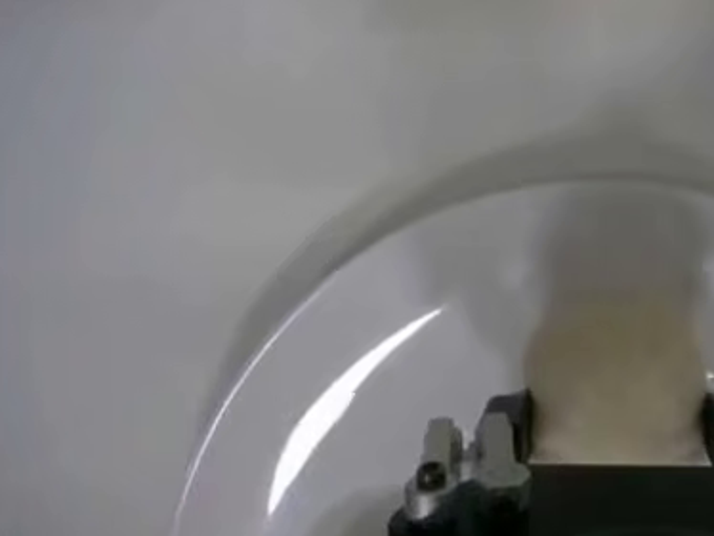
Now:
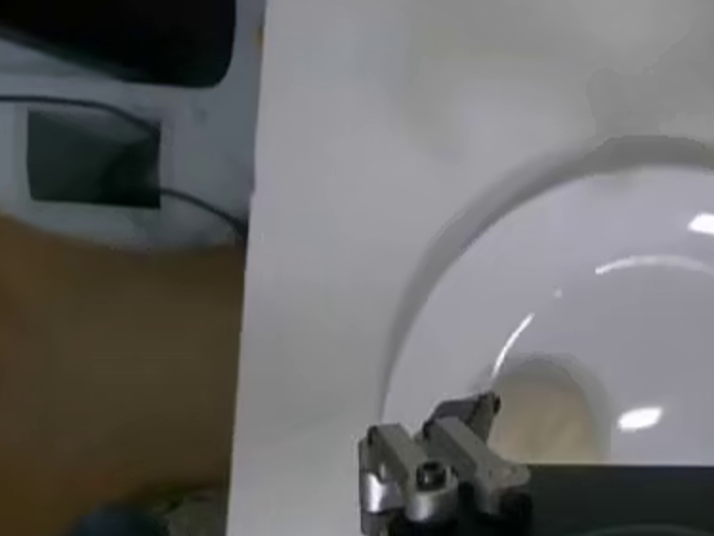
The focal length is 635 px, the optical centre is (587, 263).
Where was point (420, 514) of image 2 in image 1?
on the gripper
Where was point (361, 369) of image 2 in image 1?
[157, 527]
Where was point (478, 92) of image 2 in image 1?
[279, 99]
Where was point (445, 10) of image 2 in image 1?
out of view
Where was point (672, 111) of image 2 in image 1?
[577, 90]
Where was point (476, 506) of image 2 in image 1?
on the gripper
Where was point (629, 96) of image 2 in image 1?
[507, 75]
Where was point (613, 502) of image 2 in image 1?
on the gripper
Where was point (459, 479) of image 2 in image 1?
on the gripper
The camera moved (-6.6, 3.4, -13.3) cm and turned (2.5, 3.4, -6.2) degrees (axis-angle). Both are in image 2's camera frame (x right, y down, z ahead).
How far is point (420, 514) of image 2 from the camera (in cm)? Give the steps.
In image 1: it moves with the camera, so can't triangulate
Depth ≈ 14.2 cm
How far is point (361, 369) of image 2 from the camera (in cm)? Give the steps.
In image 1: (157, 527)
Lens distortion: small
Without the rotation = (157, 527) rotated by (-2.5, -3.4, 6.2) degrees = (61, 519)
Shift in x = 61 - 361 = -300 px
Pixels from centre = 61 - 587 = -526 px
Depth = (focal length * move right - pixels from centre * move ahead) / shift = (635 * (-6.6) - (-526) * (-13.3)) / (-300) = (-4191 - 6995.8) / (-300) = -11186.8 / (-300) = 37.3 cm
